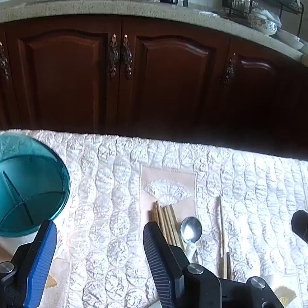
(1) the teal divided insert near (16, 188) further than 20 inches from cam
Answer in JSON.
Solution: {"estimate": false}
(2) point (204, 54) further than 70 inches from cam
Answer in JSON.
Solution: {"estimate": false}
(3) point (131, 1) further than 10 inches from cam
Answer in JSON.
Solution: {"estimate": true}
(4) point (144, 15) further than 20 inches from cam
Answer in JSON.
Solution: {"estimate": true}
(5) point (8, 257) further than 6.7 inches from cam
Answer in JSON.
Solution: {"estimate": true}
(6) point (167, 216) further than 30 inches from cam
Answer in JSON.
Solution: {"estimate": false}
